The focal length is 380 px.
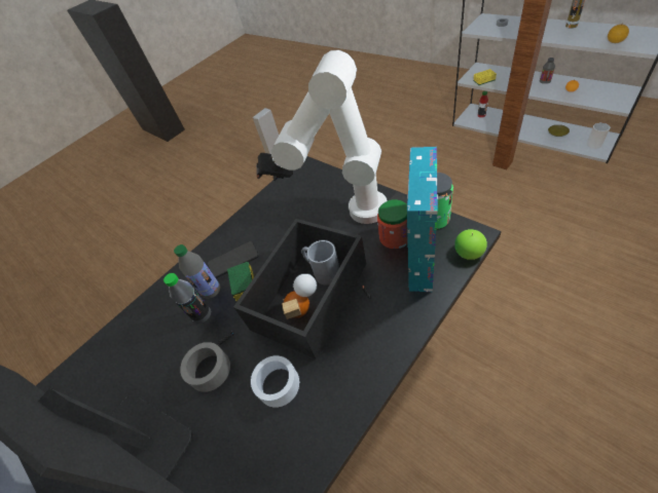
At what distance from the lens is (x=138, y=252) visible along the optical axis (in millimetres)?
2230

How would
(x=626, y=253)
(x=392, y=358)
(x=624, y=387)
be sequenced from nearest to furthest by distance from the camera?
(x=392, y=358) → (x=624, y=387) → (x=626, y=253)

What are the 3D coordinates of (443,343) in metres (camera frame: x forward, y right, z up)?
(1.563, 0.471, -0.400)

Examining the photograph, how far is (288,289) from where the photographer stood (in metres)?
1.048

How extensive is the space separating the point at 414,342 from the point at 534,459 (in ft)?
2.539

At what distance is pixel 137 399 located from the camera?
0.913m

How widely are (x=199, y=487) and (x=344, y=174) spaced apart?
2.607 ft

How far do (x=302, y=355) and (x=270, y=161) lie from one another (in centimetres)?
54.0

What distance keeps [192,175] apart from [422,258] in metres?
2.164

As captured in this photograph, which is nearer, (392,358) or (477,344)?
(392,358)

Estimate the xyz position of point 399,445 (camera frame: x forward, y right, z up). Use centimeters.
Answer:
(135.7, 25.1, -71.0)

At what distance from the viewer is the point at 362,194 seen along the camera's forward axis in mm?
1092

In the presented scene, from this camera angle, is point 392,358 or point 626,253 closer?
point 392,358

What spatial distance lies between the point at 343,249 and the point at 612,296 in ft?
4.132

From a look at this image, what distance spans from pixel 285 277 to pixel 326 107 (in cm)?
46.3

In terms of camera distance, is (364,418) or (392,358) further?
(392,358)

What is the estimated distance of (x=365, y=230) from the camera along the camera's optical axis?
3.733 feet

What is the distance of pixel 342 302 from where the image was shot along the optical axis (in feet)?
3.182

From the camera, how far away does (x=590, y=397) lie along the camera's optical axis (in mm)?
1346

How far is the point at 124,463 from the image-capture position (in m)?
0.583

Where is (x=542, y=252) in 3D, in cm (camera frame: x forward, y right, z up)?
(175.4, 98.5, -2.6)

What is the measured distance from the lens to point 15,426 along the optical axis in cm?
42.8

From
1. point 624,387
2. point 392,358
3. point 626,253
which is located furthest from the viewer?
point 626,253
